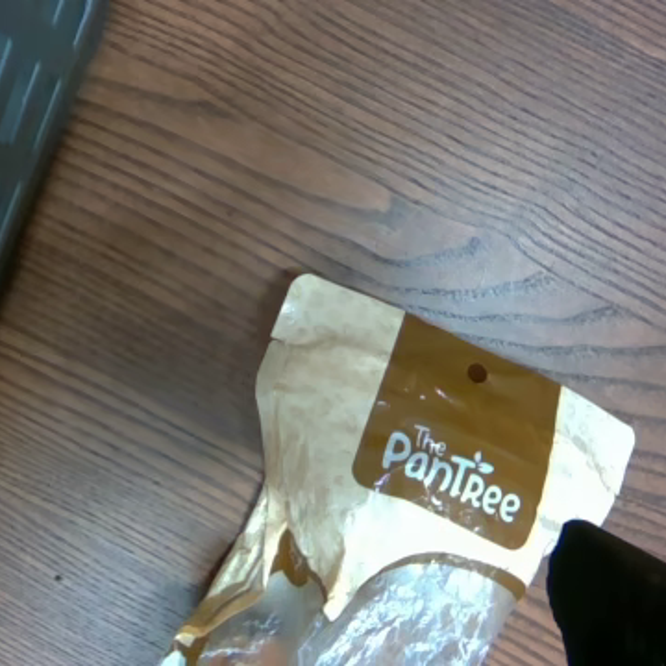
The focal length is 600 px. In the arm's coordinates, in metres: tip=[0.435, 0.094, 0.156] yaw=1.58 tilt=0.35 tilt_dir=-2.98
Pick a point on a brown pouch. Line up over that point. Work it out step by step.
Brown pouch: pixel (439, 454)
Going straight down, the gripper lands at: (275, 387)
Gap right in the picture ≈ 0.058 m
Gap up in the picture ≈ -0.021 m
Picture right, in the arm's axes = (cos(yaw), sin(yaw)) = (cos(1.58), sin(1.58)) = (-0.009, 1.000)
Picture up, in the arm's axes = (-sin(yaw), cos(yaw)) = (-1.000, -0.009)
Move = gap right × picture right + gap up × picture up = 0.058 × (-0.009, 1.000) + (-0.021) × (-1.000, -0.009) = (0.020, 0.058) m
Target = tip + move = (0.435, 0.094) + (0.020, 0.058) = (0.455, 0.152) m
Length of the move = √(0.020² + 0.058²) = 0.061 m
Already lined up (within 0.02 m)? 0.061 ≥ 0.02, so no
